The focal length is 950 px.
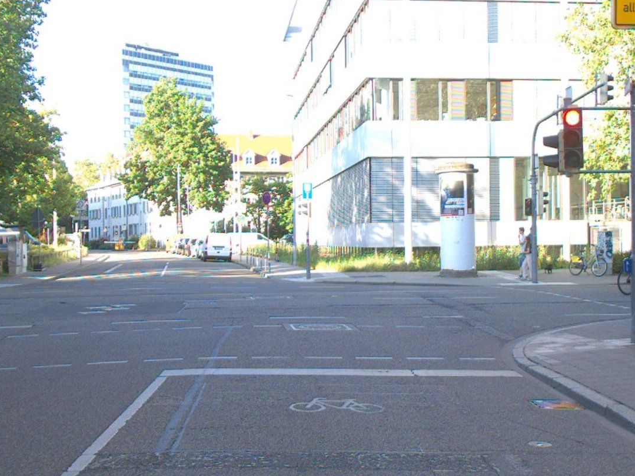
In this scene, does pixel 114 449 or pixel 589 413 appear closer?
pixel 114 449

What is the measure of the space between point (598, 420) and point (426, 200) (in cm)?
3910

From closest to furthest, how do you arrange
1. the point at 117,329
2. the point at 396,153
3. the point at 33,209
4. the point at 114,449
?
the point at 114,449 < the point at 117,329 < the point at 396,153 < the point at 33,209

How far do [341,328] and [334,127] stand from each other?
4651cm

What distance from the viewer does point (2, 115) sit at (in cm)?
3850

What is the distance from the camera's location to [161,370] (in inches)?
451

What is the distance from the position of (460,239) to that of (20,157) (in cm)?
2192

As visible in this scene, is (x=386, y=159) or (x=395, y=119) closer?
(x=386, y=159)

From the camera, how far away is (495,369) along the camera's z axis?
1159 centimetres

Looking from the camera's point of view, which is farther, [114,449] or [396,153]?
[396,153]

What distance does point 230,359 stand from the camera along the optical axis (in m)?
12.3

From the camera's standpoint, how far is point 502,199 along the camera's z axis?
47740 millimetres

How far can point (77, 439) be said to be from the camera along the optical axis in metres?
7.67

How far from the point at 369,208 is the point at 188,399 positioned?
3855cm

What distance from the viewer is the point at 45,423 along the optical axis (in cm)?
838

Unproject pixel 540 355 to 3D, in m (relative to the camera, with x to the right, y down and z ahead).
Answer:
(3.03, 1.52, 12.85)

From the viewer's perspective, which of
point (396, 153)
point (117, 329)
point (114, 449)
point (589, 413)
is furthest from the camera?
point (396, 153)

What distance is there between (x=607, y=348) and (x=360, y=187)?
37955mm

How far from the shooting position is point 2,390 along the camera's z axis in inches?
413

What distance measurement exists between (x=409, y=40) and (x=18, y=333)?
29.8 metres

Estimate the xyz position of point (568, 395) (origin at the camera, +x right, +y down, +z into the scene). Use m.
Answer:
(2.63, 1.57, 9.89)

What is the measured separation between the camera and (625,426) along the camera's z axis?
8.23 metres

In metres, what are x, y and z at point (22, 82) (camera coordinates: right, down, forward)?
(-11.04, -5.55, 35.90)
